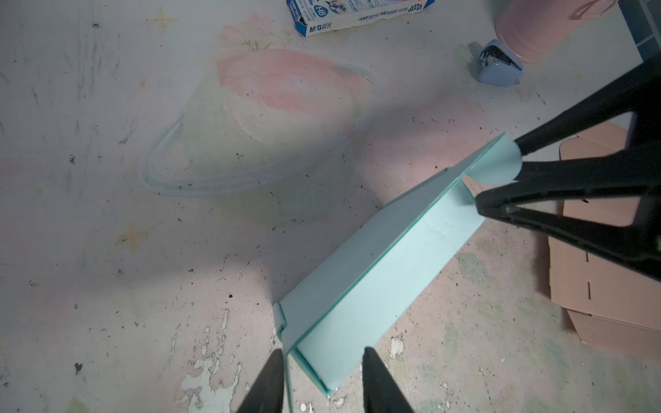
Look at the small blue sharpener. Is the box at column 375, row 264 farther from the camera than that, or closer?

closer

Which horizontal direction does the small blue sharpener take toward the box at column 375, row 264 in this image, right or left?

left

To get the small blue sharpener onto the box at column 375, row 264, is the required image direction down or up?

down

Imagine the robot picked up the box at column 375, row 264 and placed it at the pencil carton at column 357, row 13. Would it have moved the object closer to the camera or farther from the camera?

farther

